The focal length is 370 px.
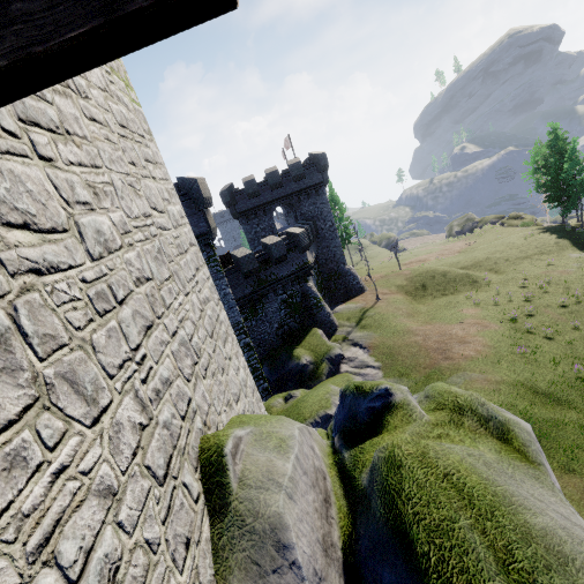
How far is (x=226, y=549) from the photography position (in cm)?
343

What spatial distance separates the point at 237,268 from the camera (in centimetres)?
3010

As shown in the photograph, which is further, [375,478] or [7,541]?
[375,478]

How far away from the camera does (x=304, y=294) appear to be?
34.2 metres

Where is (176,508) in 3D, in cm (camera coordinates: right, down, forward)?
(-102, 191, 305)

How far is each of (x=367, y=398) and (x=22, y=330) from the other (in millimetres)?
5371

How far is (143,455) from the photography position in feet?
9.39

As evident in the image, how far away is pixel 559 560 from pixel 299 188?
39.4 m

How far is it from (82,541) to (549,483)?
6.26m

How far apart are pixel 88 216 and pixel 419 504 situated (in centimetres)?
452

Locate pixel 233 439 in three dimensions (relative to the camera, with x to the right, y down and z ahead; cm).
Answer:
(-69, 175, 420)

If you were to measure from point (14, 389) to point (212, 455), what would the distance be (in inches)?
98.6

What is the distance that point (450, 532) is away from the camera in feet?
12.1

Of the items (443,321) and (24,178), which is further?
(443,321)

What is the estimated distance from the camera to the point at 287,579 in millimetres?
3523

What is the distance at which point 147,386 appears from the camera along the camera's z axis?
337 cm

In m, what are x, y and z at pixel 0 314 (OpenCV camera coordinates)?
(-1.64, 0.13, 1.98)

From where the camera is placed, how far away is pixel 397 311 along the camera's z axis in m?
35.1

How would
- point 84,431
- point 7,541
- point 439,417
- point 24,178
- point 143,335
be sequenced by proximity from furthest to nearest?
1. point 439,417
2. point 143,335
3. point 24,178
4. point 84,431
5. point 7,541

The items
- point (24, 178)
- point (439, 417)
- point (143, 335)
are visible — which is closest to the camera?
point (24, 178)

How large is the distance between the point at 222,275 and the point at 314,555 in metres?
21.4

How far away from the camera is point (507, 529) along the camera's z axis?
3808 millimetres

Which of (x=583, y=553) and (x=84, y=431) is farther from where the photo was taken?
(x=583, y=553)
